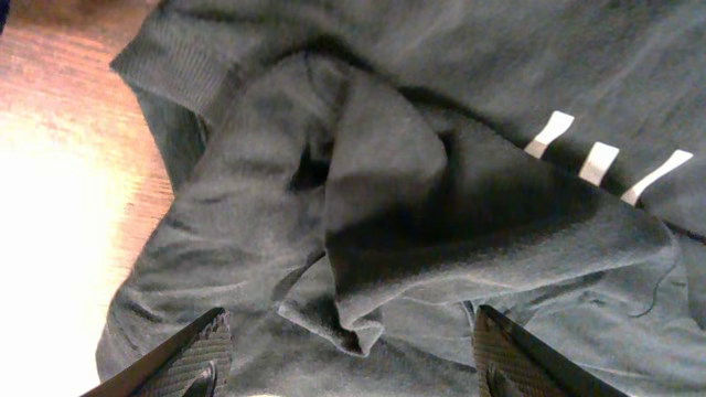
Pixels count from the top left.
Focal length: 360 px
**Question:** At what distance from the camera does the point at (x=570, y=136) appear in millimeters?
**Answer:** 145 millimetres

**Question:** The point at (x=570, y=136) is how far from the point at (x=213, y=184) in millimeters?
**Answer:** 141 millimetres

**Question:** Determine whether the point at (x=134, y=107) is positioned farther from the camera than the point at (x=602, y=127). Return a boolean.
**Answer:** false

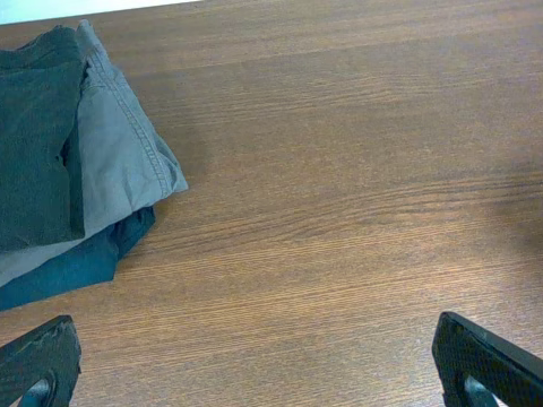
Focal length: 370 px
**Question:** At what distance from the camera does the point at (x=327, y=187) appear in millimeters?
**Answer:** 427 millimetres

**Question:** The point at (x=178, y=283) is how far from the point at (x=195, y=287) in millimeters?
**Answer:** 18 millimetres

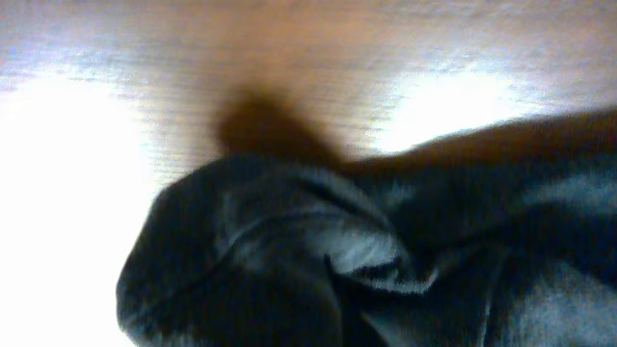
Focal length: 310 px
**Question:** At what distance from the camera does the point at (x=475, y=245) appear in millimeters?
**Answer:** 106 millimetres

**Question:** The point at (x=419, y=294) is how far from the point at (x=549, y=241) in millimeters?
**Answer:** 47 millimetres

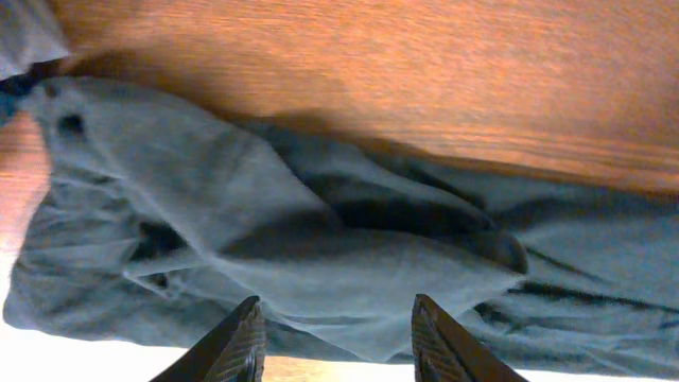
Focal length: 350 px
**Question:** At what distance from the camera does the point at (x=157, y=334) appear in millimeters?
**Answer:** 239 millimetres

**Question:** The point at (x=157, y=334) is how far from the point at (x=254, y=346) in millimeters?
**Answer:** 197 millimetres

